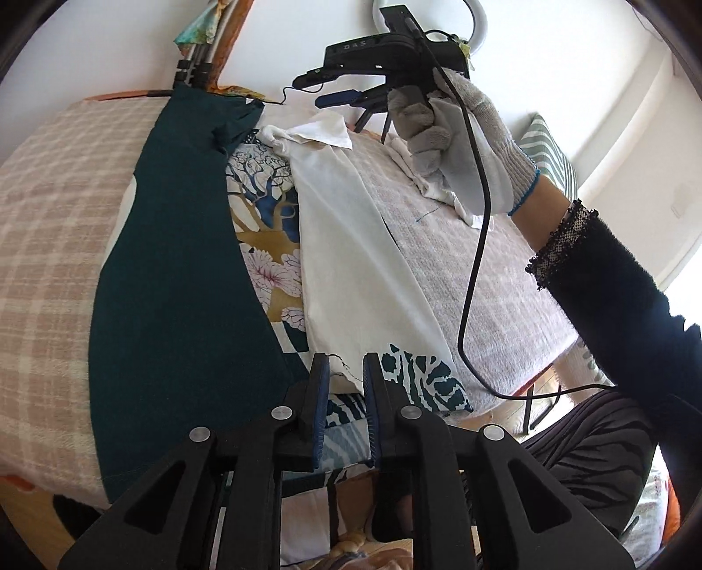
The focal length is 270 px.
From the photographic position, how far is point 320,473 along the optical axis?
11.8 centimetres

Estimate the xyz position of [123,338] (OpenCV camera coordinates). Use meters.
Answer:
(-0.121, 0.026, 0.108)

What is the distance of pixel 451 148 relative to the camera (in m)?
0.178

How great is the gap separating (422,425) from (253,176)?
26.1 cm

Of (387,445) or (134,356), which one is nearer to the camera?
(387,445)

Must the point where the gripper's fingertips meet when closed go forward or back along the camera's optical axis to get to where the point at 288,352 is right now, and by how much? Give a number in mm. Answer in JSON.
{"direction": "forward", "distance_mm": 22}

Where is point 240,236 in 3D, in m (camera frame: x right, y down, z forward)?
(-0.079, -0.040, 0.188)

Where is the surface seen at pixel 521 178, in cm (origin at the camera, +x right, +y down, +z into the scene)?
(14.2, -9.1, 17.0)

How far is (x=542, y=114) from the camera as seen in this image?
25.06 inches

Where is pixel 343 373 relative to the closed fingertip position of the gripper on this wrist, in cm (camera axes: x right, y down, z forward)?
(-0.1, 1.3, 2.1)

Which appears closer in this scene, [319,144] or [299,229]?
[299,229]

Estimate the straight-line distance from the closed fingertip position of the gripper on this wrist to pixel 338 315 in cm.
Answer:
5.8

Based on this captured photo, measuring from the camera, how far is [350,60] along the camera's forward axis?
189mm

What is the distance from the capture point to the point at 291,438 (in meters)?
0.067

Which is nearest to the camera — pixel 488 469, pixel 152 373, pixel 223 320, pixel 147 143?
pixel 488 469

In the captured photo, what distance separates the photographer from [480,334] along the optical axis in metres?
0.253

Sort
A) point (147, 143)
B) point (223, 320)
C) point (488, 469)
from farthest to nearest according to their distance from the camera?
point (147, 143), point (223, 320), point (488, 469)

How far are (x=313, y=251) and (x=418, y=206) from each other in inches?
9.33

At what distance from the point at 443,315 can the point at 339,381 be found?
0.135 m

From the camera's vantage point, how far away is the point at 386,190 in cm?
36.7

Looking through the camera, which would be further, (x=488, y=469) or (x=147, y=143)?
(x=147, y=143)

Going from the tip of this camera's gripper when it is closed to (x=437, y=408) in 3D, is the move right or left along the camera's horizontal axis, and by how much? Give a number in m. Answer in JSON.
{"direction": "right", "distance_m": 0.066}

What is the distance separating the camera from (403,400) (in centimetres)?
8.7

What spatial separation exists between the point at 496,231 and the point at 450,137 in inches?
17.95

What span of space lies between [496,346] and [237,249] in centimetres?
26.6

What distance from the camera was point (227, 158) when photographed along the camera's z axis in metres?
0.234

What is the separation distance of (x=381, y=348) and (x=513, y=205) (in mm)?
159
